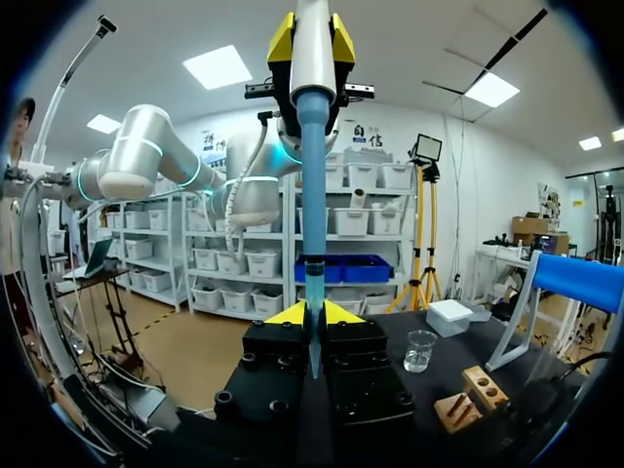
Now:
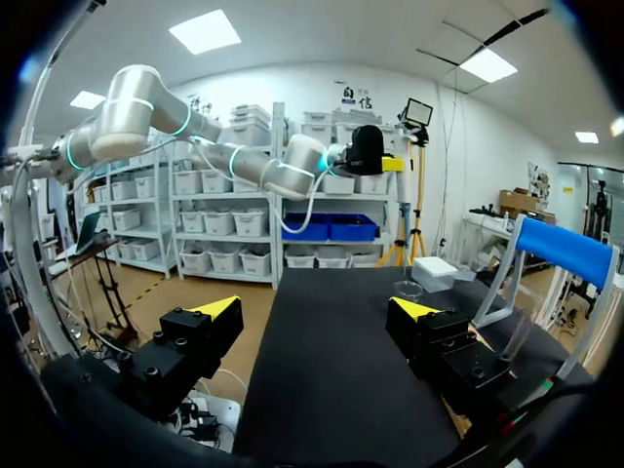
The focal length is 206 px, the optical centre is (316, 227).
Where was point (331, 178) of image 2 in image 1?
[345, 220]
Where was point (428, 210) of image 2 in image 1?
[442, 246]
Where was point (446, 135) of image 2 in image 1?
[456, 167]
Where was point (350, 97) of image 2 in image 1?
[361, 135]
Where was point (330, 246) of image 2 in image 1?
[343, 288]
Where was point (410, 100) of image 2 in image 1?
[420, 136]
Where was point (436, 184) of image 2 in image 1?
[448, 219]
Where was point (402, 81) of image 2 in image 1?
[410, 116]
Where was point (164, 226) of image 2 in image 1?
[176, 260]
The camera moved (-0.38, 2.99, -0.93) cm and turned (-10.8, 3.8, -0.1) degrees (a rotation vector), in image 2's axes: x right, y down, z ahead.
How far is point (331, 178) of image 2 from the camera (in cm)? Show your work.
Same point in image 1: (345, 220)
Lens distortion: small
With the camera's turn undone = (345, 220) rotated by (10.8, -3.8, 0.1) degrees = (332, 181)
Shift in y = 181 - 178 = 3 px, too small to triangulate
Depth ~ 170.0 cm
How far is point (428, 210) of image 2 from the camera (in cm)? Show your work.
Same point in image 1: (442, 246)
Lens distortion: too large to triangulate
Depth ~ 234.7 cm
